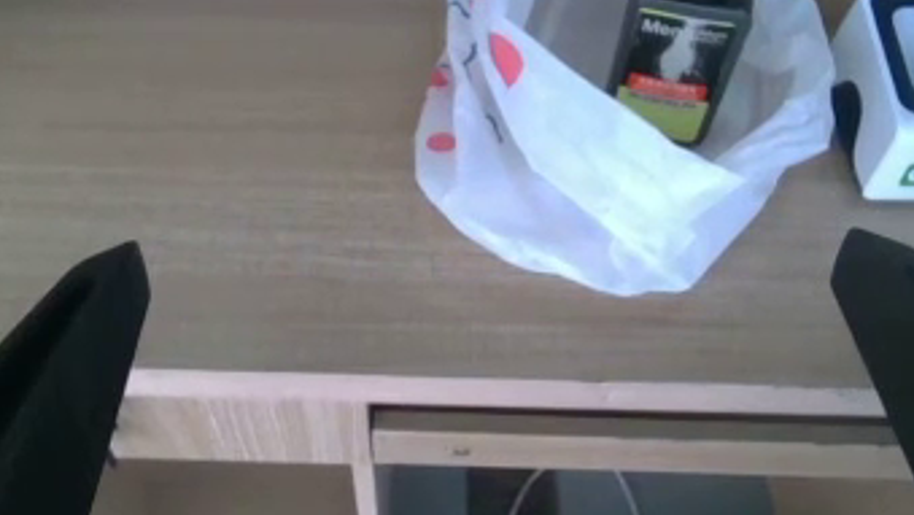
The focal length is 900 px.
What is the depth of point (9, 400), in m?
0.098
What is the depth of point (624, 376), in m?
0.432
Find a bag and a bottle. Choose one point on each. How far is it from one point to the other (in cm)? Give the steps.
Bag: pixel (610, 208), depth: about 41.2 cm
Bottle: pixel (688, 4), depth: about 44.2 cm
Offset across the image: about 11.5 cm
Depth offset = 44.2 - 41.2 = 3.0 cm
Distance = sqrt(offset across the image^2 + depth offset^2) = sqrt(11.5^2 + 3.0^2) = 11.9 cm
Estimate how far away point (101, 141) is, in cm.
51.1
